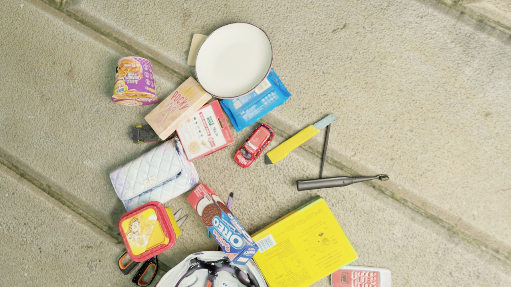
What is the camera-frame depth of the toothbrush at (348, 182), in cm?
84.7
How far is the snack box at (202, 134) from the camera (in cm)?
90.0
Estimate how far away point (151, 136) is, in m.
0.914
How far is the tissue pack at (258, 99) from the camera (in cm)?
87.7
